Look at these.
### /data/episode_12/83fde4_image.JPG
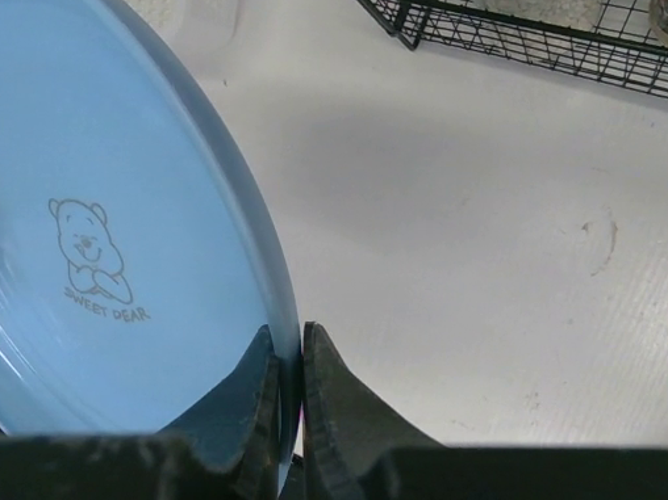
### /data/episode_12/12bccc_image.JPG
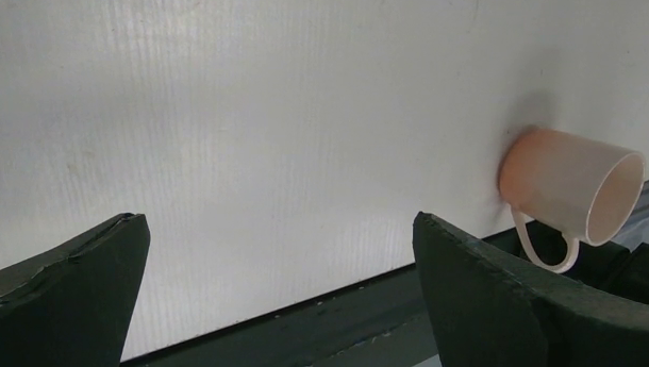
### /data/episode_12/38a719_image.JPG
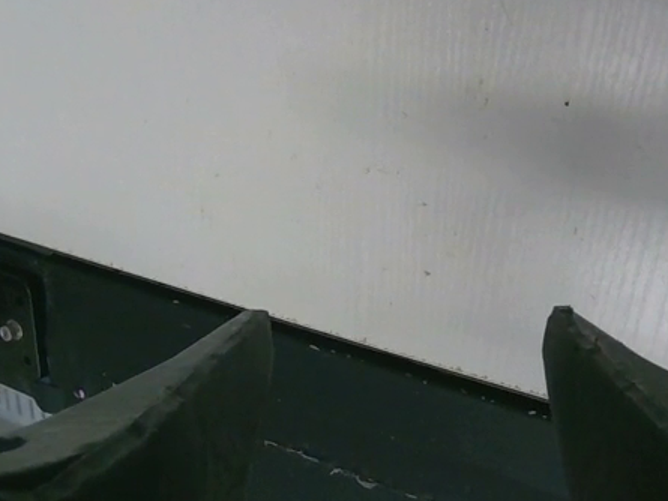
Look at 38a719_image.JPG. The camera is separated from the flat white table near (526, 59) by 8.8 inches.
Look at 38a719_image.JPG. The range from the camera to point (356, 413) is 12.2 inches.
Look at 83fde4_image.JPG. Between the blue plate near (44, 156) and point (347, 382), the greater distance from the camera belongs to the blue plate near (44, 156).
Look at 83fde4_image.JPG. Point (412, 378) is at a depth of 16.3 inches.
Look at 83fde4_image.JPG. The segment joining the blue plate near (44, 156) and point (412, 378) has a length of 12.3 inches.
